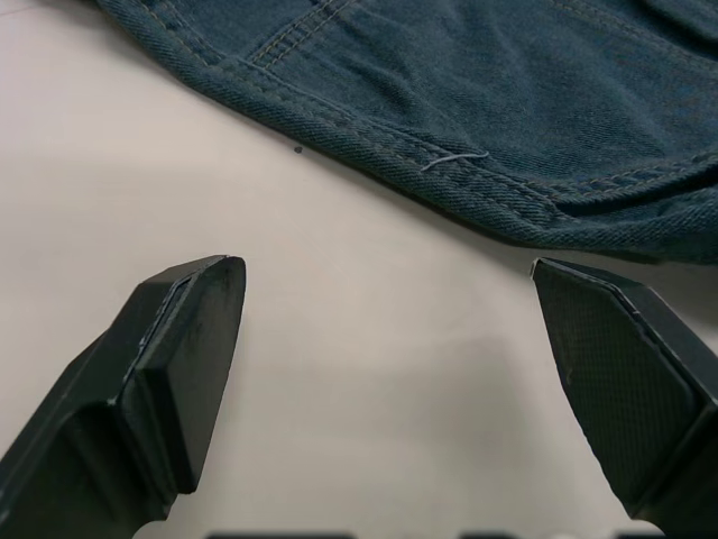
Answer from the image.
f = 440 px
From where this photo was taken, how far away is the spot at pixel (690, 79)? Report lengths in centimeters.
17.4 cm.

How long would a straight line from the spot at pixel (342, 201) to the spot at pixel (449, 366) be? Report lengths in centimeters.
5.6 cm.

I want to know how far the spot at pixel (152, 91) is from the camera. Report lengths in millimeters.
144 mm.

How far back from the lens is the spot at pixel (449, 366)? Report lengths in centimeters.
10.8 cm.

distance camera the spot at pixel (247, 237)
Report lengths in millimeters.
120 mm.

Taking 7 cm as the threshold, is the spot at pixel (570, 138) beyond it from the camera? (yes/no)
Yes.

